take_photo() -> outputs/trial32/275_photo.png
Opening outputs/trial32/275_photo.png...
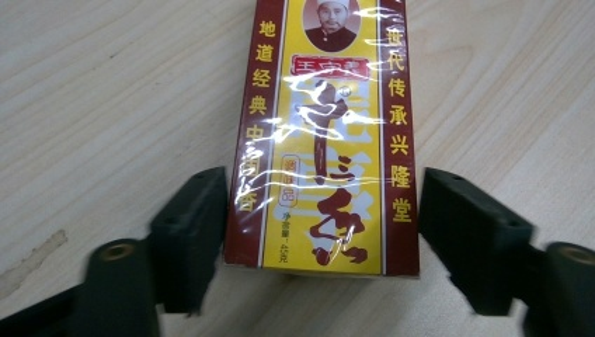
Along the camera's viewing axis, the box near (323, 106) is 105 mm out.
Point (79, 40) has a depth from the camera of 141 mm.
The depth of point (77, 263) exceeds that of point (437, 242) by 27 mm.
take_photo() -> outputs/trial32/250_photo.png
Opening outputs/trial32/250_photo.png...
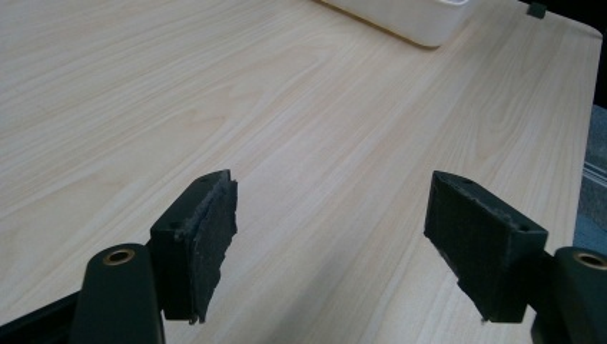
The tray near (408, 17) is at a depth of 303 mm.
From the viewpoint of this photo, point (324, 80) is 268 mm away.
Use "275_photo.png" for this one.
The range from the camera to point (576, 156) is 127 mm.
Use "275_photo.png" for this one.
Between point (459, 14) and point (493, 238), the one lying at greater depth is point (459, 14).
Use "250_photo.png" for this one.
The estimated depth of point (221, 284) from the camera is 156 mm.
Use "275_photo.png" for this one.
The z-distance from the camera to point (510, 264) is 66 mm.
